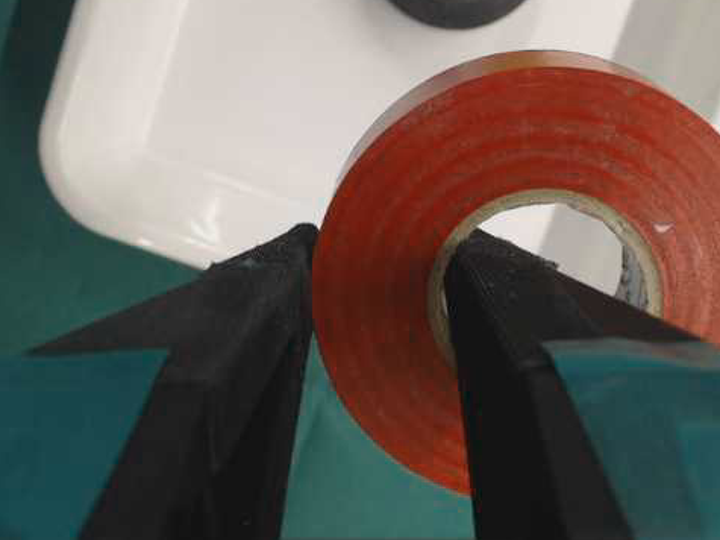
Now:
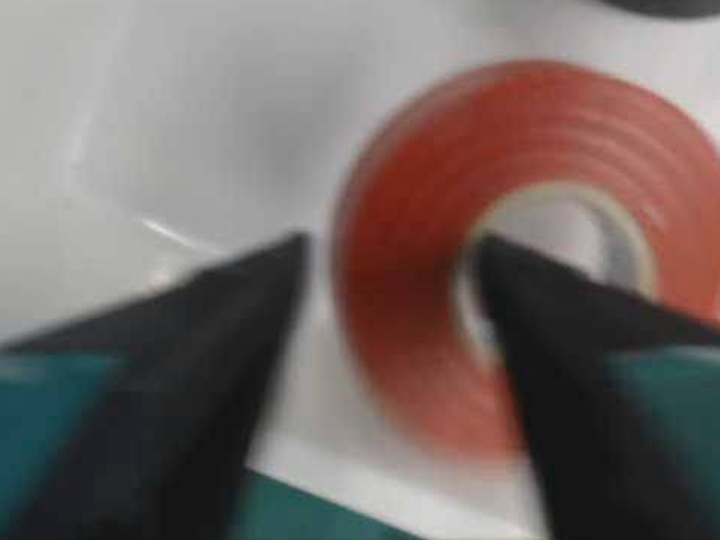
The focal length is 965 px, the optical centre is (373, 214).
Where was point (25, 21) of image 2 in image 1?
[119, 54]
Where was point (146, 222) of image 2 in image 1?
[186, 165]
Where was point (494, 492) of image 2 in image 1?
hidden
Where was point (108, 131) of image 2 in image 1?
[162, 115]
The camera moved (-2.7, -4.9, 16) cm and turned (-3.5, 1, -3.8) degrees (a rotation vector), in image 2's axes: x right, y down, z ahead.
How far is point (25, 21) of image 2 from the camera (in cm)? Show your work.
In image 1: (119, 54)
Lens distortion: small
Corrected for the turn = (119, 54) rotated by (3.5, -1, 3.8) degrees = (111, -26)
Parallax in x = 111 - 25 = 86 px
Pixels from centre = 111 - 373 = -262 px
Depth = (focal length × move right - pixels from centre × move ahead) / parallax = (965 × (-2.7) - (-262) × 16) / 86 = (-2605.5 - (-4192)) / 86 = 1586.5 / 86 = 18.4 cm
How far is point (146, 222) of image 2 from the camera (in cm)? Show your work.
In image 1: (186, 165)
Lens distortion: small
Corrected for the turn = (186, 165) rotated by (3.5, -1, 3.8) degrees = (173, 92)
Parallax in y = 92 - 222 = -130 px
Pixels from centre = 92 - 214 = -122 px
Depth = (focal length × move down - pixels from centre × move ahead) / parallax = (965 × (-4.9) - (-122) × 16) / (-130) = (-4728.5 - (-1952)) / (-130) = -2776.5 / (-130) = 21.4 cm
